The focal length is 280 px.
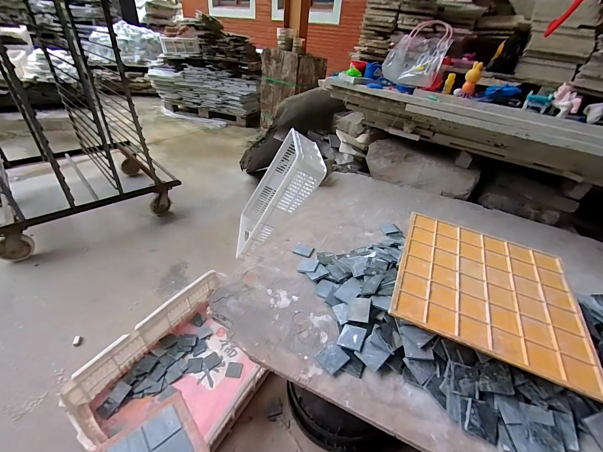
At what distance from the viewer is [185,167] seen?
2191 mm

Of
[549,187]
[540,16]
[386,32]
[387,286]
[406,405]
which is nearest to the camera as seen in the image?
[406,405]

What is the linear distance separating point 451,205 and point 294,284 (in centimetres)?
76.3

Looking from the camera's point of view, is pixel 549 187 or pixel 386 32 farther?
pixel 549 187

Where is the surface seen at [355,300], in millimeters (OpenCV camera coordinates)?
(116, 160, 602)

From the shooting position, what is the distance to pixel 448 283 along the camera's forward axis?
537 mm

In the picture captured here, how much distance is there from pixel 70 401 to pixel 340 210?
3.323 feet

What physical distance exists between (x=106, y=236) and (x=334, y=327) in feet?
4.955

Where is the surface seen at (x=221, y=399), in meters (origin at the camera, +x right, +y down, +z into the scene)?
(-0.255, 0.552, 0.886)

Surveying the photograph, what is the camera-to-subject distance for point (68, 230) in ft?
4.873

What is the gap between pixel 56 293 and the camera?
3.967 feet

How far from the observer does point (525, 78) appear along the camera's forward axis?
80.8cm

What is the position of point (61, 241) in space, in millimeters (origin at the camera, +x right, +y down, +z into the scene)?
(-1259, 81, 1461)

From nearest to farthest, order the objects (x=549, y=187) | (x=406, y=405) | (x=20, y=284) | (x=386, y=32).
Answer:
(x=406, y=405) → (x=386, y=32) → (x=549, y=187) → (x=20, y=284)

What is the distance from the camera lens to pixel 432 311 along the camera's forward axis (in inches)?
19.34

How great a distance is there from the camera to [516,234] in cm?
102.1

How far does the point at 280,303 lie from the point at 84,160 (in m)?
1.864

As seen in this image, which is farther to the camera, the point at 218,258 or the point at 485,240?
the point at 218,258

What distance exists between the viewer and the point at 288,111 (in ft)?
4.746

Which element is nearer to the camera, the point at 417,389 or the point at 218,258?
the point at 417,389

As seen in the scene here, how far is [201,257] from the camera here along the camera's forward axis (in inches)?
58.06

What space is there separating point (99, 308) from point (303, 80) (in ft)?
6.383

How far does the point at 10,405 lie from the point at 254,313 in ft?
2.971
